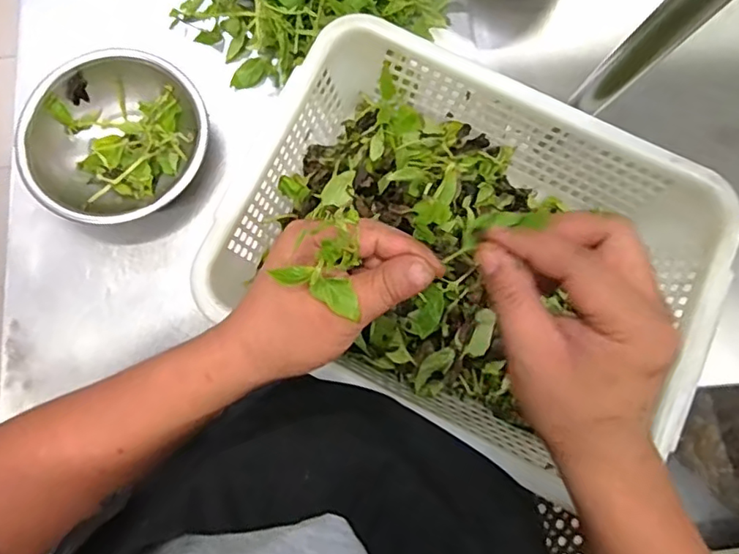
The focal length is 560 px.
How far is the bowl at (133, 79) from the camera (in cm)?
50.0
